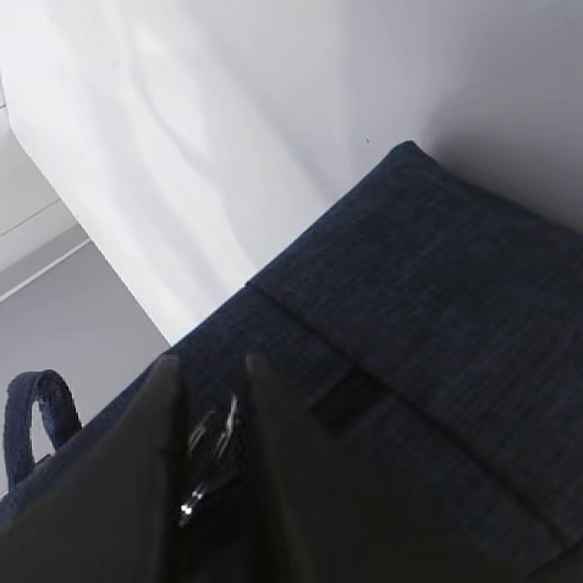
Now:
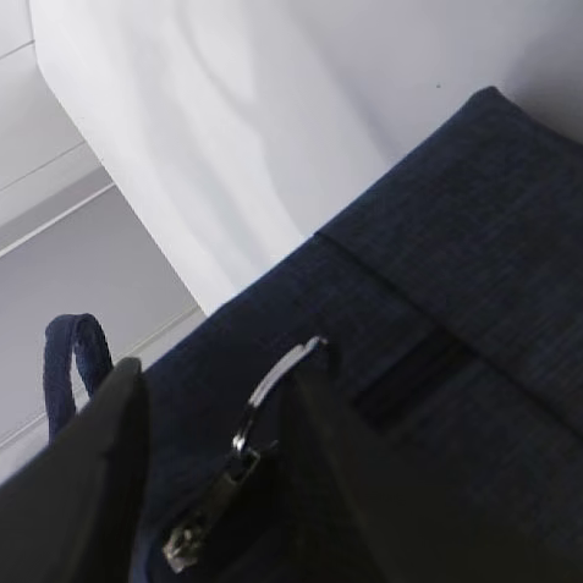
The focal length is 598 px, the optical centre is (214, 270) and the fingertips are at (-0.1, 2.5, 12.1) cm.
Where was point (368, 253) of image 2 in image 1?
[291, 300]
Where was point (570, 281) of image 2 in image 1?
[475, 318]
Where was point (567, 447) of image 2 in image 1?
[473, 476]
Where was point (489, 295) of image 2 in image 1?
[400, 334]
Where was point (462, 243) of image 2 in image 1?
[377, 287]
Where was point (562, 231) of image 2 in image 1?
[469, 273]
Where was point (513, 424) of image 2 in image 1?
[423, 456]
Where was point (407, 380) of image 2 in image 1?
[327, 418]
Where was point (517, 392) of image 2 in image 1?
[426, 424]
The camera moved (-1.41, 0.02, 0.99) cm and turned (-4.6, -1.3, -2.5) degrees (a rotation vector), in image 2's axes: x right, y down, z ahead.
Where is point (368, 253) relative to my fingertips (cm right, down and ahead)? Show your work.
Same point in image 1: (291, 300)
Lens distortion: small
With the camera's turn undone = (291, 300) rotated by (4.6, 1.3, 2.5) degrees = (304, 256)
Parallax in x = 304 - 368 = -64 px
Pixels from centre = 304 - 214 = 90 px
Depth = (focal length * move right - pixels from centre * move ahead) / parallax = (598 * (-1.41) - 90 * 0.99) / (-64) = (-843.18 - 89.1) / (-64) = -932.28 / (-64) = 14.6 cm
Right of the camera = (x - centre x) * depth / focal length = (368 - 214) * 14.6 / 598 = 3.8 cm
Down from the camera = (y - centre y) * depth / focal length = (253 - 270) * 14.6 / 598 = -0.4 cm
Offset = (right, down, depth) - fingertips = (3.8, -0.4, 14.6) - (-0.1, 2.5, 12.1) = (3.9, -2.9, 2.5) cm
If I closed now, would that point be between the fingertips? no
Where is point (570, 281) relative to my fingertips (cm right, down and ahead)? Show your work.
Same point in image 1: (475, 318)
Lens distortion: small
With the camera's turn undone = (475, 318) rotated by (4.6, 1.3, 2.5) degrees = (489, 282)
Parallax in x = 489 - 570 = -81 px
Pixels from centre = 489 - 214 = 275 px
Depth = (focal length * move right - pixels from centre * move ahead) / parallax = (598 * (-1.41) - 275 * 0.99) / (-81) = (-843.18 - 272.25) / (-81) = -1115.43 / (-81) = 13.8 cm
Right of the camera = (x - centre x) * depth / focal length = (570 - 214) * 13.8 / 598 = 8.2 cm
Down from the camera = (y - centre y) * depth / focal length = (281 - 270) * 13.8 / 598 = 0.3 cm
Offset = (right, down, depth) - fingertips = (8.2, 0.3, 13.8) - (-0.1, 2.5, 12.1) = (8.3, -2.2, 1.7) cm
If I closed now, would that point be between the fingertips? no
